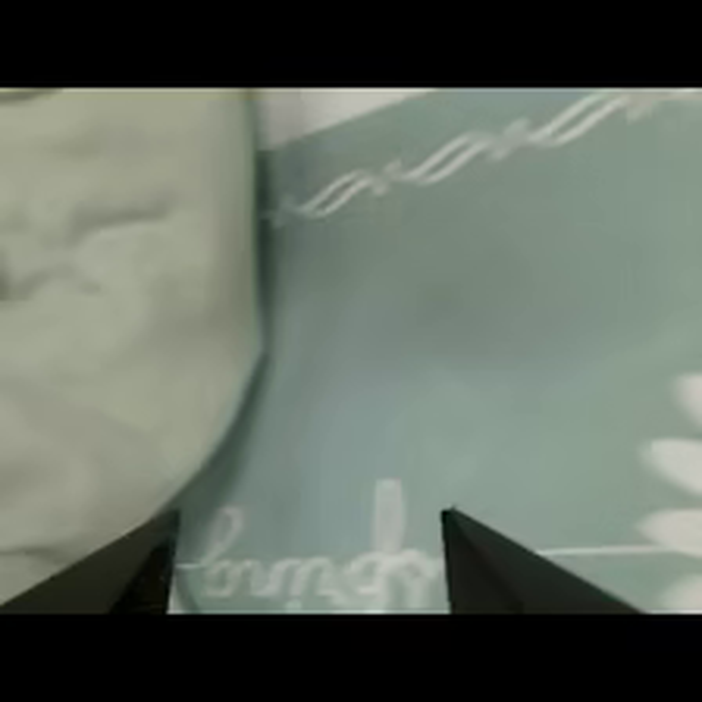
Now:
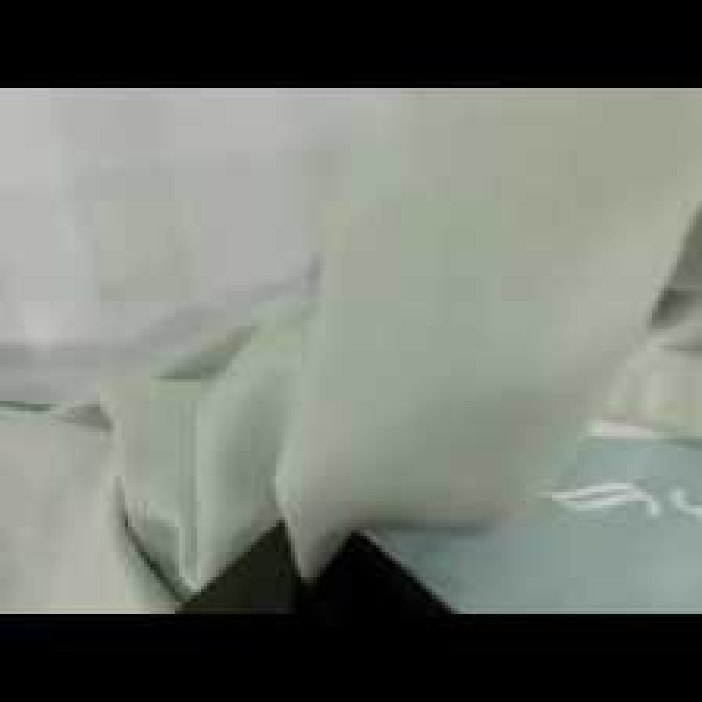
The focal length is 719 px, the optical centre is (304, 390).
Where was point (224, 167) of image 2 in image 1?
out of view
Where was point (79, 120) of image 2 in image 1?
out of view
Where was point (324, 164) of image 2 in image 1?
out of view
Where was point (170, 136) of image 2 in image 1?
out of view
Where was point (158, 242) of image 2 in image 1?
out of view
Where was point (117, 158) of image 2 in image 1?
out of view
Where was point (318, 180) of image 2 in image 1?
out of view
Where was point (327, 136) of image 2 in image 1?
out of view
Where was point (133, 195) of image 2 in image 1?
out of view
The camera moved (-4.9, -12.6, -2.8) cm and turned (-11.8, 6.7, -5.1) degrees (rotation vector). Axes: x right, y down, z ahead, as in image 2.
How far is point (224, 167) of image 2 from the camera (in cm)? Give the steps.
Same point in image 1: out of view, so can't triangulate
Depth ≈ 20.2 cm
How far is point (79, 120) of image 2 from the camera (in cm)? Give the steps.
Same point in image 1: out of view, so can't triangulate
Depth ≈ 21.5 cm
